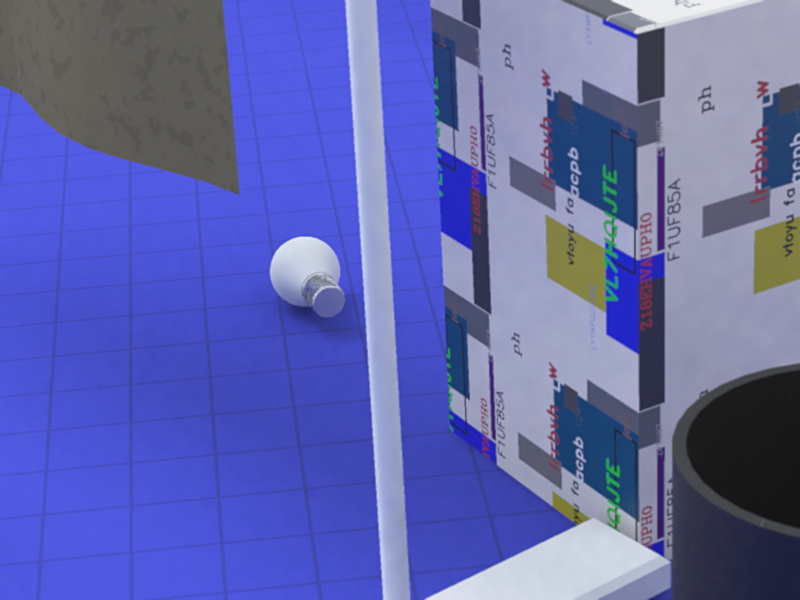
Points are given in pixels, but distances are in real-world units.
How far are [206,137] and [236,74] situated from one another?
0.438 meters

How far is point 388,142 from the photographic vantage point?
91.1 cm

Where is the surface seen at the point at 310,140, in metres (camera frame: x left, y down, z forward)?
(0.036, -0.064, 0.918)

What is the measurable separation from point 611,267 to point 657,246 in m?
0.016

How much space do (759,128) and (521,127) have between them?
2.58 inches

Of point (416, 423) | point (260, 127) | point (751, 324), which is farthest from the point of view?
point (260, 127)

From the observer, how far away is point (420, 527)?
647 mm

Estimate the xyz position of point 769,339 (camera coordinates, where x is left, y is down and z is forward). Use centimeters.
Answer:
(-10.0, 1.1, 61.3)

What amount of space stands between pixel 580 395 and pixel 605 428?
13mm

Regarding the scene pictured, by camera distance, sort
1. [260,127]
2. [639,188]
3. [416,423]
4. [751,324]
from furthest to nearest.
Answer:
[260,127]
[416,423]
[751,324]
[639,188]

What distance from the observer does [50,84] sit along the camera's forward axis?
597 millimetres

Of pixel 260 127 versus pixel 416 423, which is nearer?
pixel 416 423

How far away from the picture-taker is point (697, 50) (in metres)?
0.564

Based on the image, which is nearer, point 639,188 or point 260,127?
point 639,188

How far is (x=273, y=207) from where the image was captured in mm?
858

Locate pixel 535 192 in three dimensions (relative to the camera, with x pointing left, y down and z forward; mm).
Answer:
(-37, -29, 614)

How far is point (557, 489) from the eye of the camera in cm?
64.7

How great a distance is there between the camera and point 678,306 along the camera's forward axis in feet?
1.941

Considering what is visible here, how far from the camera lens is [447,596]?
1.945ft

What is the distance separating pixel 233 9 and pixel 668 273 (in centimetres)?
52.4

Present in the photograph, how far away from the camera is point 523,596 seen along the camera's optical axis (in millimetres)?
591

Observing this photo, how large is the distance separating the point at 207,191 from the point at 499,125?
10.79 inches
